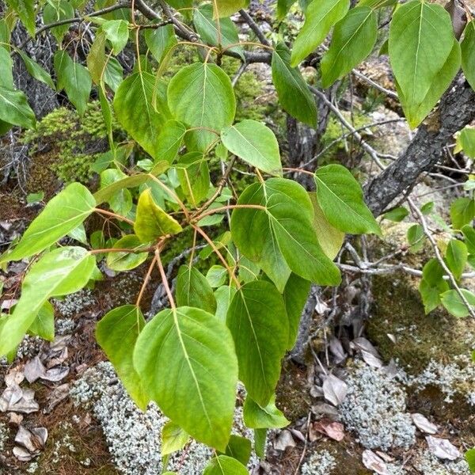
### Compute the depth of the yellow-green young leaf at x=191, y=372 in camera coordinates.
Around 43.4 centimetres.

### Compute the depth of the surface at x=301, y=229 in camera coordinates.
Around 47.6 centimetres.

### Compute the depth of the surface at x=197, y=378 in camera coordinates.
Around 43.3 centimetres.

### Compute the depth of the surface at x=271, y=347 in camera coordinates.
Around 46.9 centimetres.

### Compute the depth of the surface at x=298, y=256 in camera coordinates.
Around 47.6 centimetres.

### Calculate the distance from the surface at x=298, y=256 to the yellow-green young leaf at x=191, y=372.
Around 11.5 centimetres.

